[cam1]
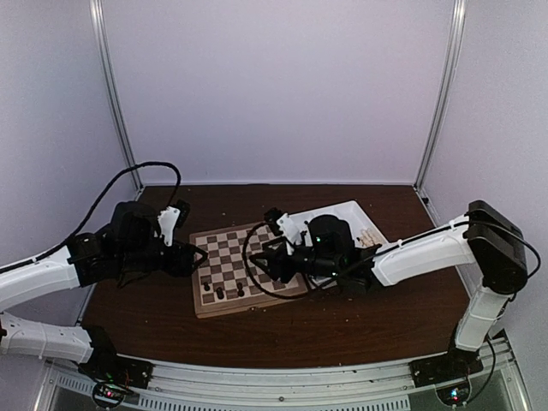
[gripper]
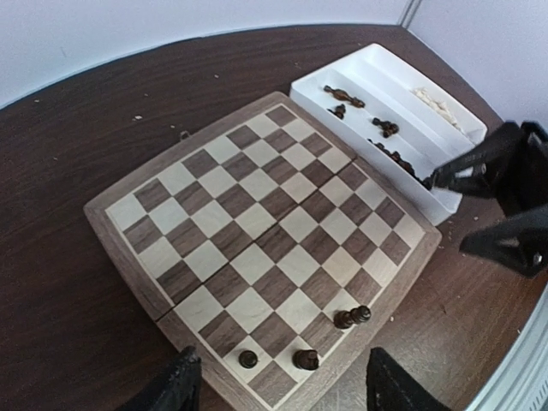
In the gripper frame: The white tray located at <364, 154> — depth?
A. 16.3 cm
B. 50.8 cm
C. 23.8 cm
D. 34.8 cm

D.

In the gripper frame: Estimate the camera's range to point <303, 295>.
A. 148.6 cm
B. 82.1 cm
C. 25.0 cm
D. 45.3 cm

C.

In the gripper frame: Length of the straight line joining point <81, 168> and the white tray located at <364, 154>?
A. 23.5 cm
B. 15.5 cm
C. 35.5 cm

C.

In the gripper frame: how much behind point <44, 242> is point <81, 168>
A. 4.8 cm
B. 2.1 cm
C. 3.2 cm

A.

